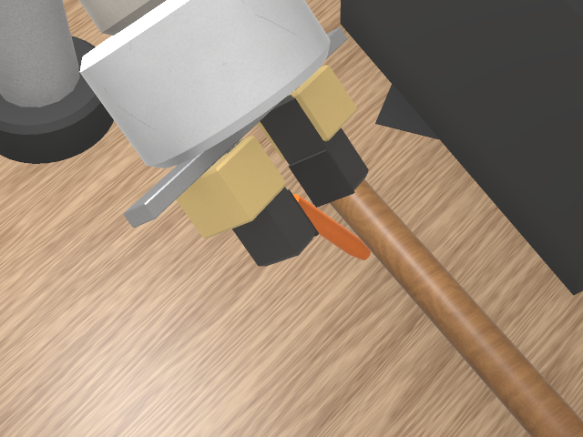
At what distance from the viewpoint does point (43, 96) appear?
2.086ft

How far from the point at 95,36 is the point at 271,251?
0.407m

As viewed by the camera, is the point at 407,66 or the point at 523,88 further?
the point at 407,66

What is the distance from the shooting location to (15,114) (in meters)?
0.638

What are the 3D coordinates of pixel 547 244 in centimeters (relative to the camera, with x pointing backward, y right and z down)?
(-59.6, 14.5, 1.5)

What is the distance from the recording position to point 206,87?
0.336m

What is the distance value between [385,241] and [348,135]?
10.5cm

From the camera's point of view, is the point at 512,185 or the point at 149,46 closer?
the point at 149,46

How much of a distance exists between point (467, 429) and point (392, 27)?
260 millimetres

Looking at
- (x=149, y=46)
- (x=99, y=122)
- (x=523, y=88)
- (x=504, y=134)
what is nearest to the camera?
(x=149, y=46)

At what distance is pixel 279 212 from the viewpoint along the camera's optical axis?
0.362 metres

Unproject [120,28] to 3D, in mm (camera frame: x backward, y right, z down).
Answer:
(-353, -57, -64)

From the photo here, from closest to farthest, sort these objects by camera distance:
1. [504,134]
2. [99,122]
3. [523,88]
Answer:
[523,88] < [504,134] < [99,122]

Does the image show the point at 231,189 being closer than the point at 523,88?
Yes

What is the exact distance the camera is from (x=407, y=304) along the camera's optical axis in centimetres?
59.1

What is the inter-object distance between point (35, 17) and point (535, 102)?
27.9 centimetres

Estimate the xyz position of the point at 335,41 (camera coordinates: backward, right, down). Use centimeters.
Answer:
(-41.4, 1.7, -7.0)

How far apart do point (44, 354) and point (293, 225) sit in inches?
10.26

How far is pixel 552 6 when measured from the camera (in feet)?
1.643

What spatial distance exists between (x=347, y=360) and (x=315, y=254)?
7.3 cm

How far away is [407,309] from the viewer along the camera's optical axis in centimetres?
58.9

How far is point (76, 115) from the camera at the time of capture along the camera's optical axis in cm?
63.9

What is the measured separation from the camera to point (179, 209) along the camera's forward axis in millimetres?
636
